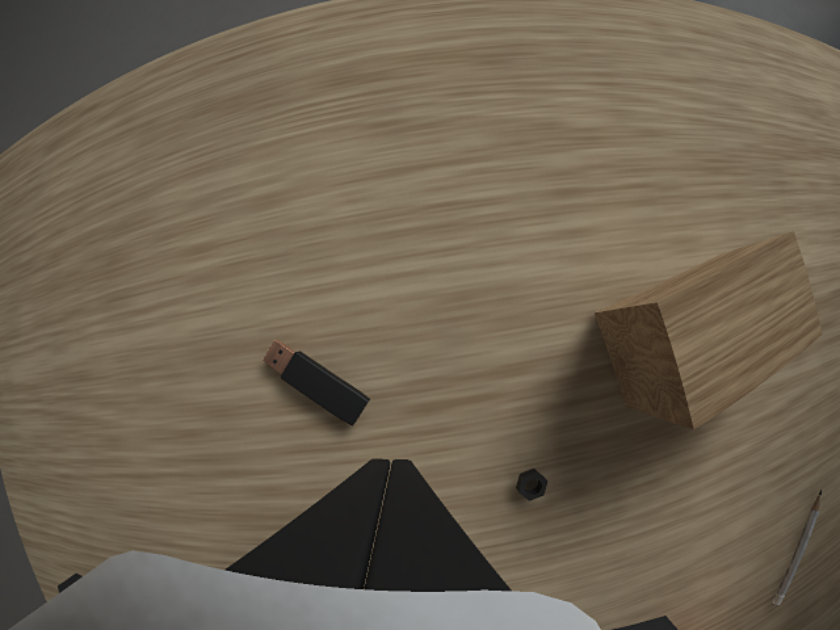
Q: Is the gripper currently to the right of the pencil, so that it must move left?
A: Nope.
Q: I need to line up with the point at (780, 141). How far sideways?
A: 26.3 centimetres to the right.
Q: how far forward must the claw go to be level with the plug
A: 3.8 centimetres.
